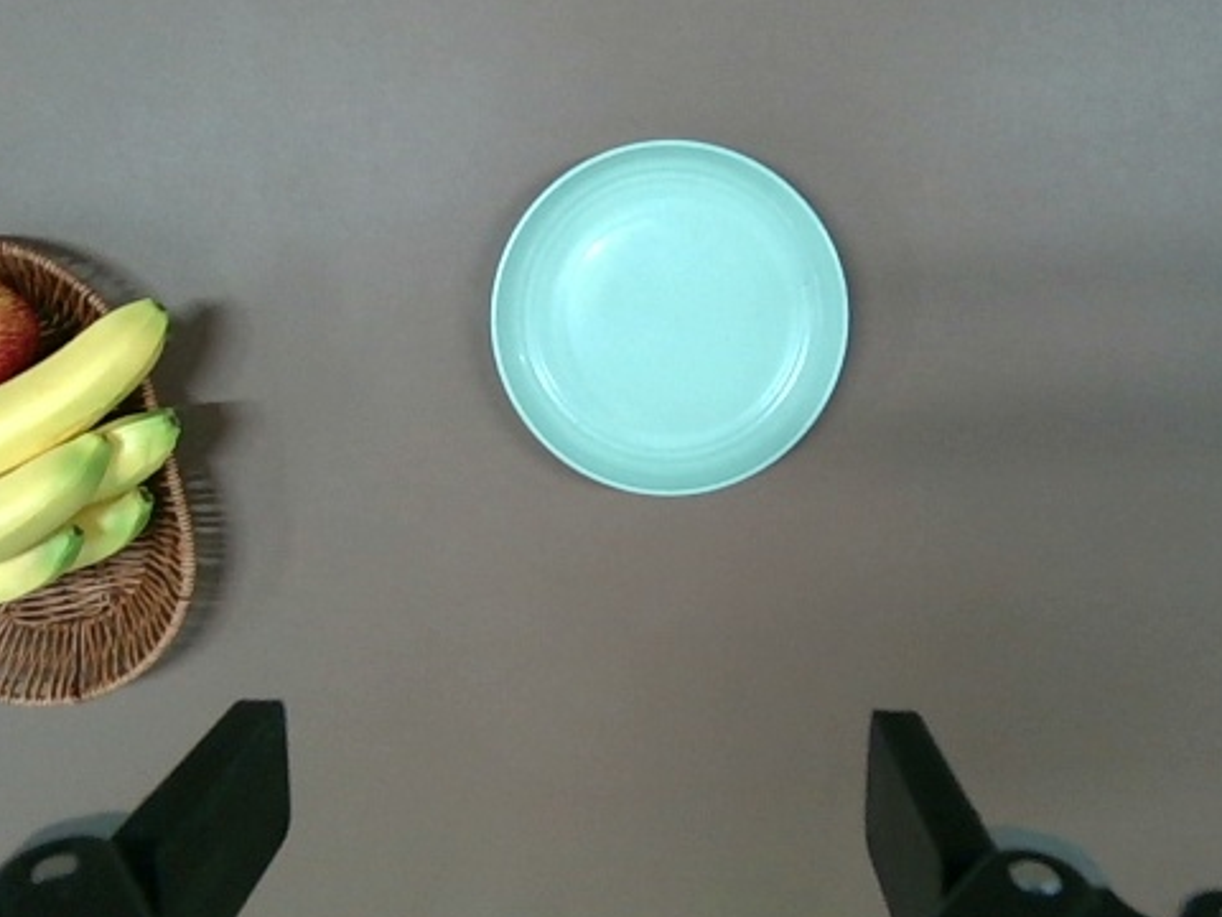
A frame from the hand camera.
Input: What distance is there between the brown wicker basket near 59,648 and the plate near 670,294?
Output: ~0.431 m
